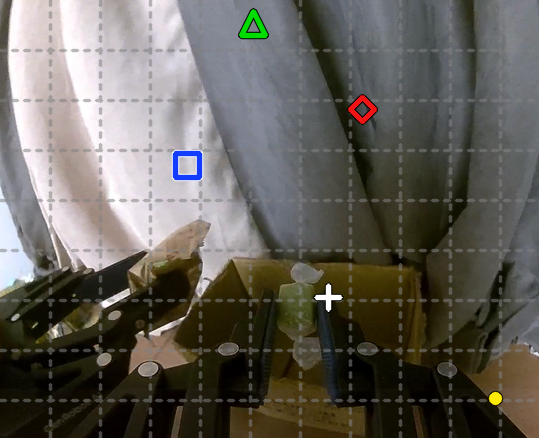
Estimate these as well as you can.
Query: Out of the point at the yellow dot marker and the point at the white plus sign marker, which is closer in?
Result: point at the white plus sign marker
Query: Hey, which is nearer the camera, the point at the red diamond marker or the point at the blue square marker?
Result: point at the red diamond marker
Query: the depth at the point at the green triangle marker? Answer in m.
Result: 0.164
